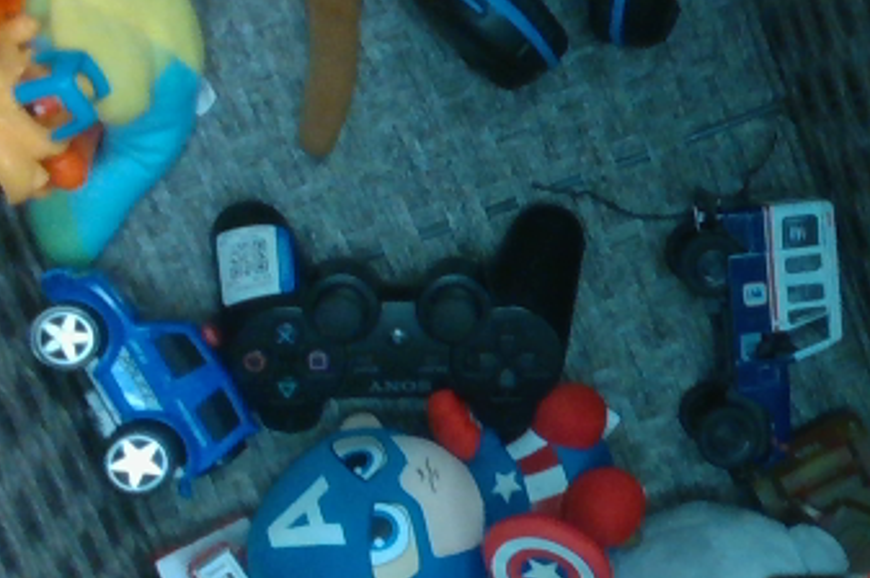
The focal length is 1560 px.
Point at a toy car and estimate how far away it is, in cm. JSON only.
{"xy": [171, 416], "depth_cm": 40.8}
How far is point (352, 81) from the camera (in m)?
0.421
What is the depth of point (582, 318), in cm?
45.5
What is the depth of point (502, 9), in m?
0.390
